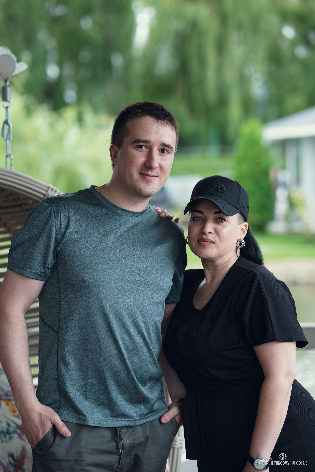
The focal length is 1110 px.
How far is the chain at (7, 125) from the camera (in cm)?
320.0
